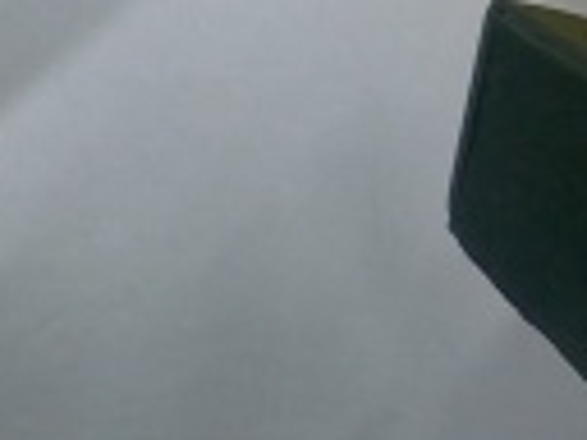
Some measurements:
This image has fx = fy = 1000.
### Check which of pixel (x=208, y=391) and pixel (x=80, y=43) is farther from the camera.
Pixel (x=80, y=43)

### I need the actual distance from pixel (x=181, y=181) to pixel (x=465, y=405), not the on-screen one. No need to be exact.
4 centimetres

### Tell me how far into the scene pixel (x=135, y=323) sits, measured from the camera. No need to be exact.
12 centimetres

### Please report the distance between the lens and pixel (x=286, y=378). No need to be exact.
12 centimetres

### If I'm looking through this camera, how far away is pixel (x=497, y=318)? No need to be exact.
13 centimetres

